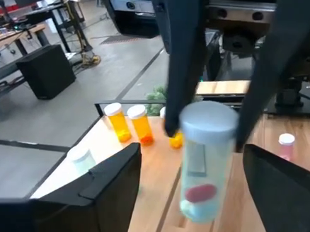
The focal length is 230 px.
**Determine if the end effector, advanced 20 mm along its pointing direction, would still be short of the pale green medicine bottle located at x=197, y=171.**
No

